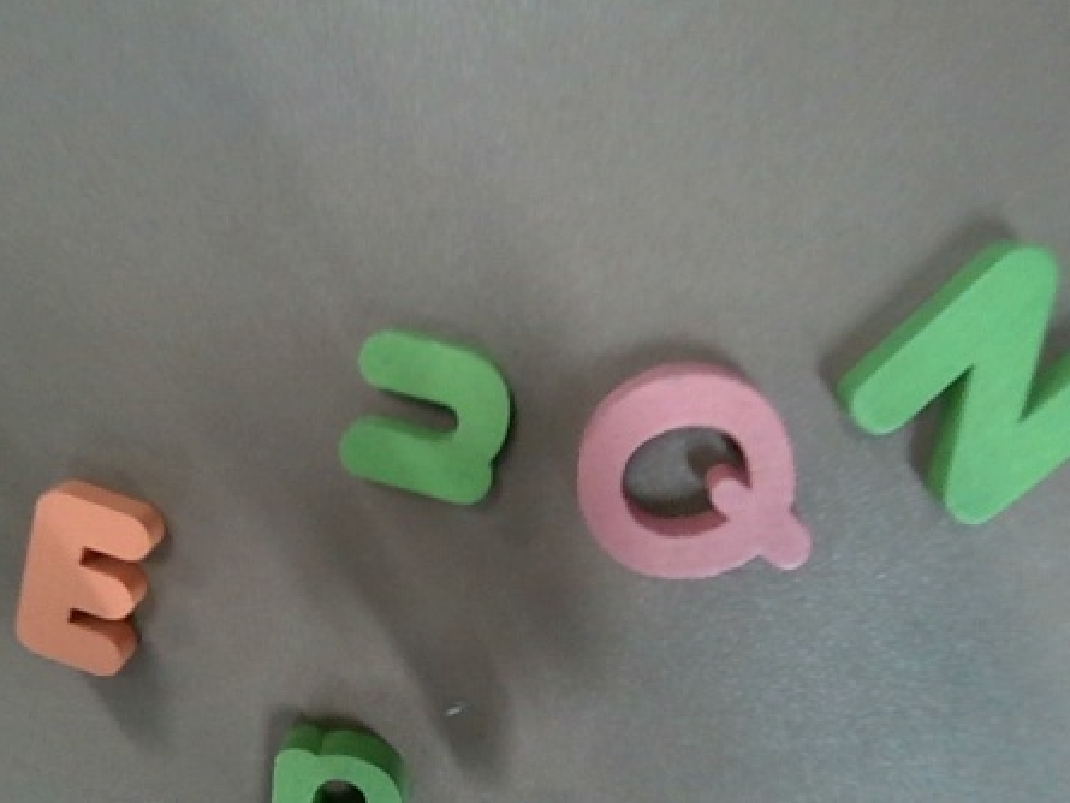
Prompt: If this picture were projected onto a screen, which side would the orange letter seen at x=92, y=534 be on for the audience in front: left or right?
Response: Left

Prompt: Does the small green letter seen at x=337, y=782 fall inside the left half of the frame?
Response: Yes

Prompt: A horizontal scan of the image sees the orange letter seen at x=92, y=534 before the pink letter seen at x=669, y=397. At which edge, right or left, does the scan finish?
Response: Right

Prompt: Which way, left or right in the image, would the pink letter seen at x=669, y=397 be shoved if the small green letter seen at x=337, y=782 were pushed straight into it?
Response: Right

